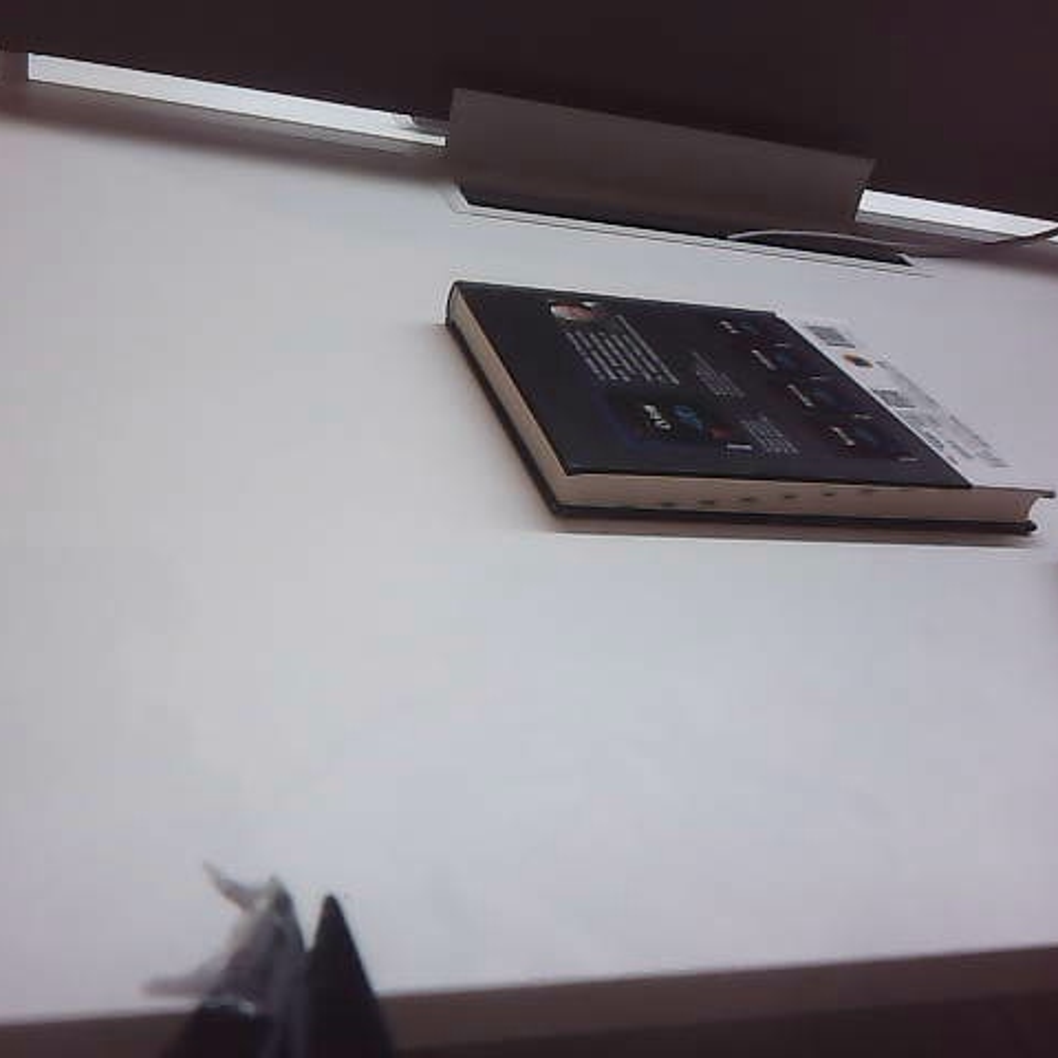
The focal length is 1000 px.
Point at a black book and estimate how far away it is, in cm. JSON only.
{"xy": [666, 408], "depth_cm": 44.5}
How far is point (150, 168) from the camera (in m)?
0.634
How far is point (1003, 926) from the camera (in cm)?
27.5
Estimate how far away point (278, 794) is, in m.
0.264
